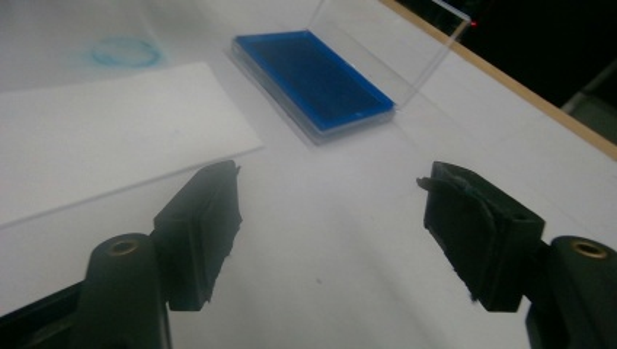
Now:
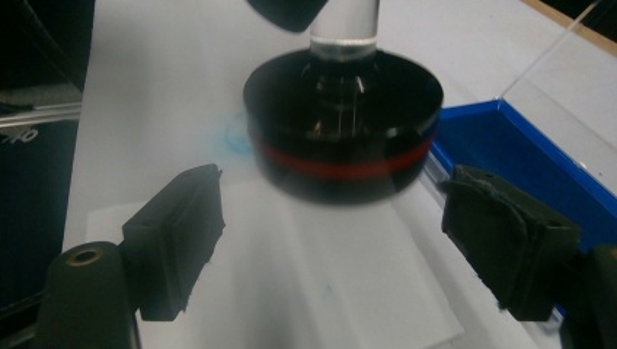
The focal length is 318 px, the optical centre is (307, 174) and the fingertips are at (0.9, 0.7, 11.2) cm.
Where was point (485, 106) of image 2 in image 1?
[295, 34]
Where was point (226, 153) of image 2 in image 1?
[95, 65]
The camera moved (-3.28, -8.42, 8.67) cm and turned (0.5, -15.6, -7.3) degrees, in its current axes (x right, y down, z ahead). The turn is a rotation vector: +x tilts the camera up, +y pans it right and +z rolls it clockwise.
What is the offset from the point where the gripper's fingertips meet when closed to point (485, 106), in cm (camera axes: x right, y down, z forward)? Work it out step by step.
In image 1: (295, 34)
Lens distortion: small
Corrected for the turn = (295, 34) rotated by (-0.5, 15.6, 7.3) degrees = (401, 38)
Parallax in x = 401 - 485 = -84 px
Pixels from centre = 401 - 307 = 94 px
Depth = (focal length * move right - pixels from centre * move ahead) / parallax = (318 * (-3.28) - 94 * 8.67) / (-84) = (-1043.04 - 814.98) / (-84) = -1858.02 / (-84) = 22.1 cm
Right of the camera = (x - centre x) * depth / focal length = (485 - 307) * 22.1 / 318 = 12.4 cm
Down from the camera = (y - centre y) * depth / focal length = (106 - 174) * 22.1 / 318 = -4.7 cm
From the fingertips = (right, down, depth) - fingertips = (12.4, -4.7, 22.1) - (0.9, 0.7, 11.2) = (11.5, -5.4, 10.9) cm
Between the fingers? no
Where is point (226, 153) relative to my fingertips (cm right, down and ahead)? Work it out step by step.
In image 1: (95, 65)
Lens distortion: small
Corrected for the turn = (95, 65) rotated by (-0.5, 15.6, 7.3) degrees = (216, 63)
Parallax in y = 63 - 153 = -90 px
Pixels from centre = 63 - 174 = -111 px
Depth = (focal length * move down - pixels from centre * move ahead) / parallax = (318 * (-8.42) - (-111) * 8.67) / (-90) = (-2677.56 - (-962.37)) / (-90) = -1715.19 / (-90) = 19.1 cm
Right of the camera = (x - centre x) * depth / focal length = (226 - 307) * 19.1 / 318 = -4.9 cm
Down from the camera = (y - centre y) * depth / focal length = (153 - 174) * 19.1 / 318 = -1.3 cm
From the fingertips = (right, down, depth) - fingertips = (-4.9, -1.3, 19.1) - (0.9, 0.7, 11.2) = (-5.8, -2.0, 7.9) cm
Between the fingers? no
